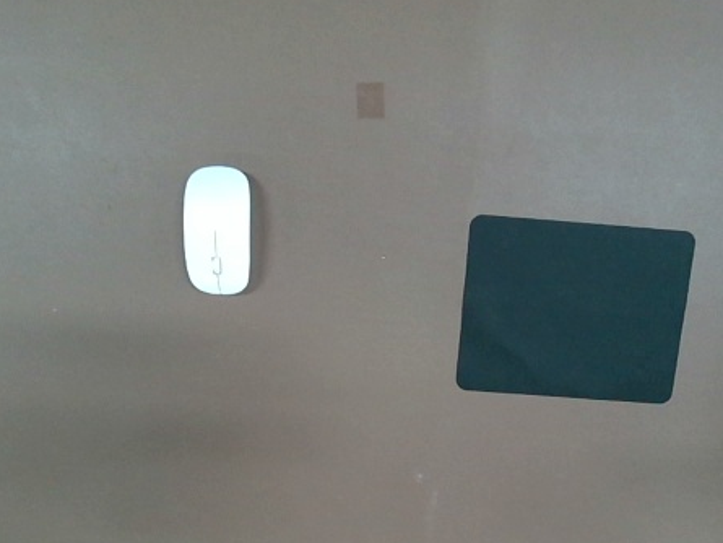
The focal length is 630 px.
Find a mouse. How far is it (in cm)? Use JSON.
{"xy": [216, 197], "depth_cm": 55.5}
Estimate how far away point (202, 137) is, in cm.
55.3
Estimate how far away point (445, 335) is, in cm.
58.6
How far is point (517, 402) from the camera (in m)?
0.598
